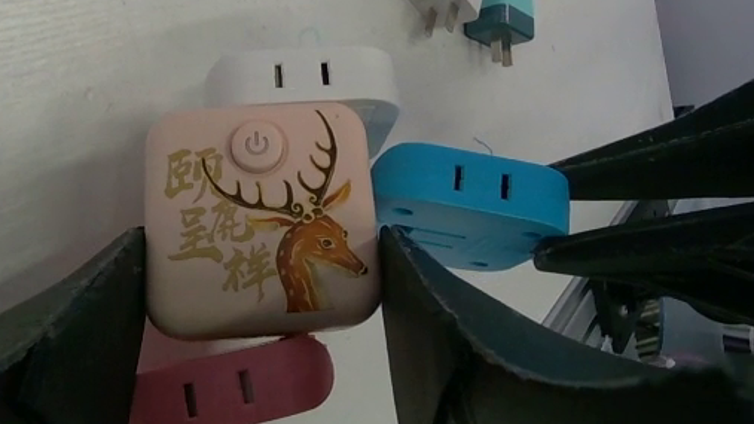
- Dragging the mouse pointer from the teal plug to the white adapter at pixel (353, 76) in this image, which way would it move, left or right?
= left
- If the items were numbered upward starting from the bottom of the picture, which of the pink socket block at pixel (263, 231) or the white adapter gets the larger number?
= the white adapter
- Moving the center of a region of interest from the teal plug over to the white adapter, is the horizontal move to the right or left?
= left
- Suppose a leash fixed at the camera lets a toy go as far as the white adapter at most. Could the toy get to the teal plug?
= no
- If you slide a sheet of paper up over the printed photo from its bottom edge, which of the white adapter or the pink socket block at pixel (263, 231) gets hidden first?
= the pink socket block
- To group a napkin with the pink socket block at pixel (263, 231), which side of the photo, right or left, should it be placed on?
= left
